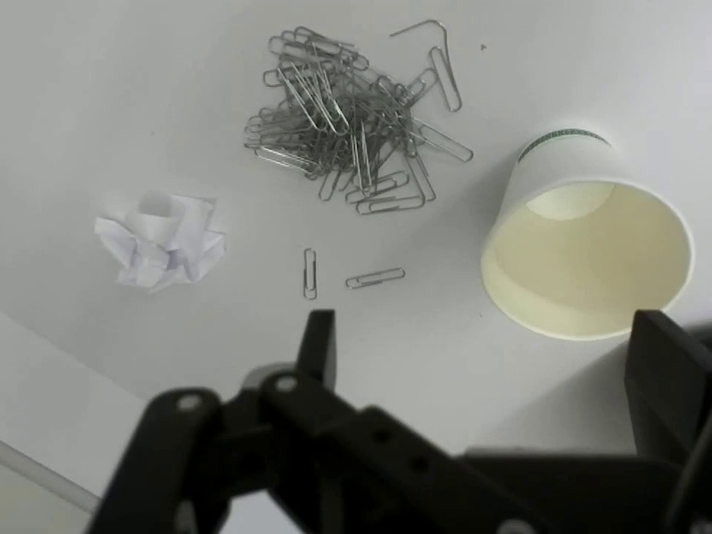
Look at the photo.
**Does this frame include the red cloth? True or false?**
false

